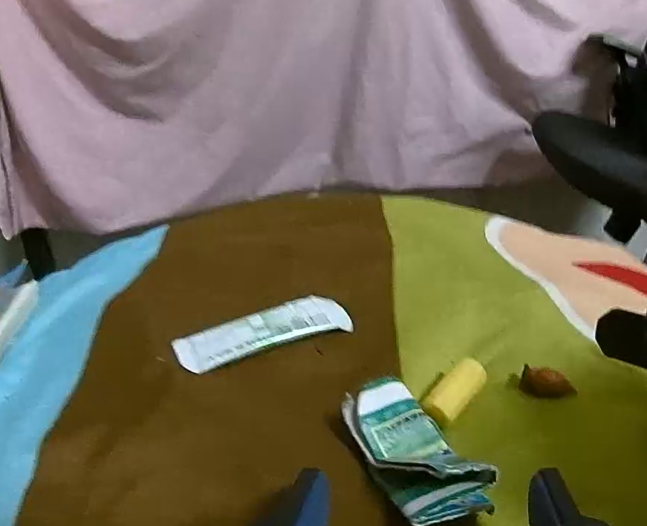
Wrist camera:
Question: Depth to the pink sheet at pixel x=312, y=25, please. A rough figure will do.
Answer: 83 cm

Question: Compare the depth of the spot at pixel x=164, y=50 and the spot at pixel x=547, y=409. Which is farther?
Answer: the spot at pixel x=164, y=50

Question: Kindly provide the distance between the pink sheet at pixel x=312, y=25 and the white paper strip at pixel x=264, y=342. A rough figure will do.
Answer: 82 cm

Question: Need depth of the white paper strip at pixel x=264, y=342 from the camera. A rough figure will do.
Answer: 19 cm

Question: In this image, which is closer: the small yellow cylinder at pixel x=457, y=387 or the round multicoloured tablecloth at pixel x=245, y=441?
Answer: the round multicoloured tablecloth

